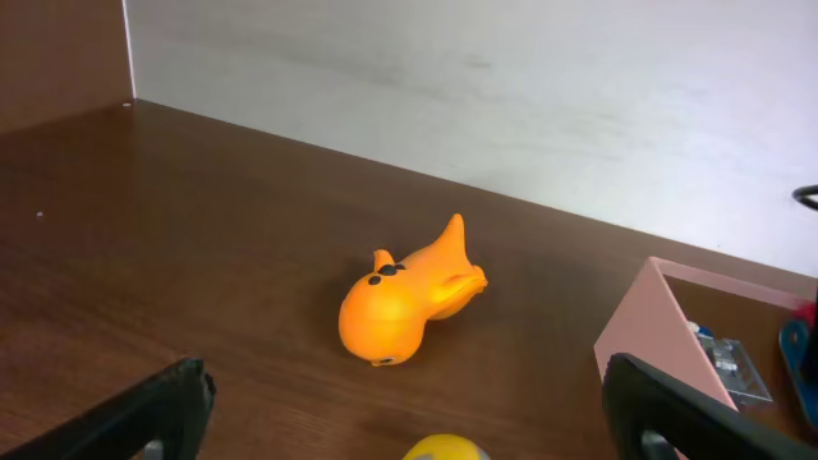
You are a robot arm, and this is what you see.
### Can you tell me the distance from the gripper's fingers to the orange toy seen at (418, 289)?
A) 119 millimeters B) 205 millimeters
B

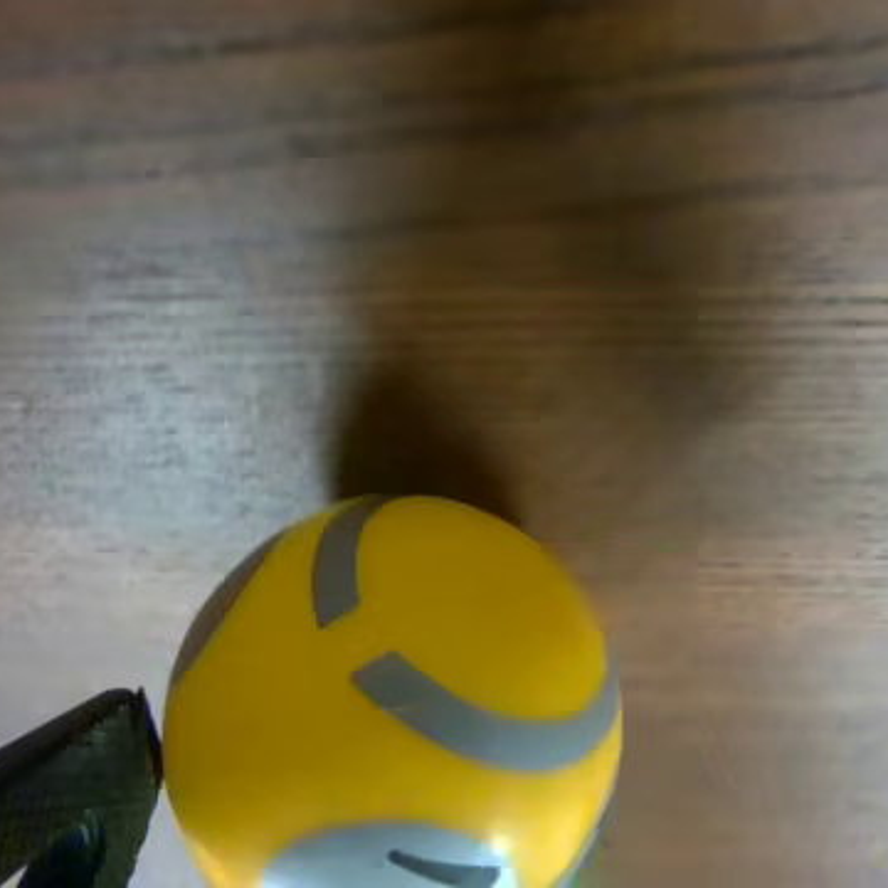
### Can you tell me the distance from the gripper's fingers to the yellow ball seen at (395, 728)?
19 millimeters

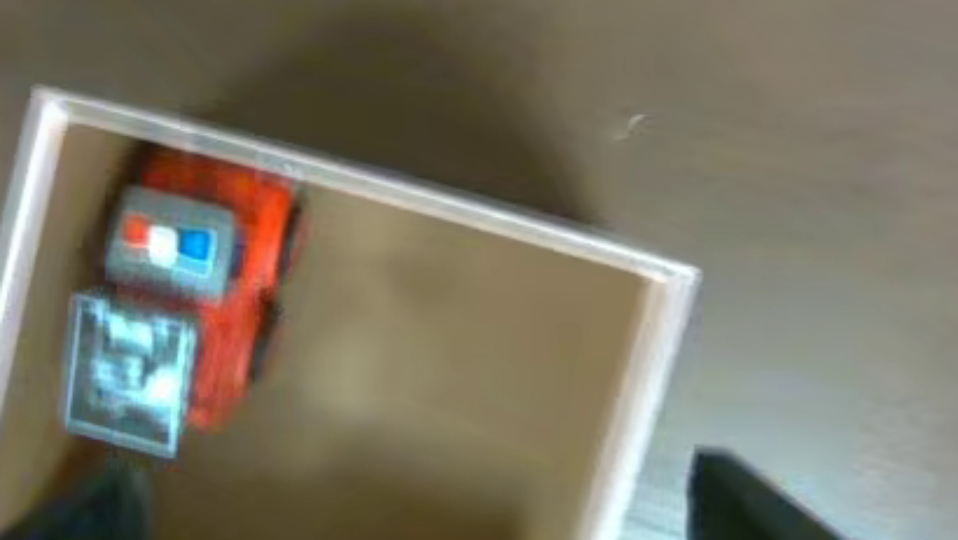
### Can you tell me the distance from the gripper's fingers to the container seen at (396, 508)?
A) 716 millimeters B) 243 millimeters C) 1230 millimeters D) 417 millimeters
B

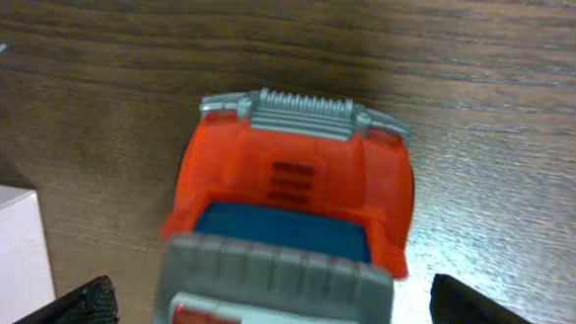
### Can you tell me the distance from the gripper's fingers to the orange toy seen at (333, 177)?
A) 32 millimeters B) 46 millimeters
B

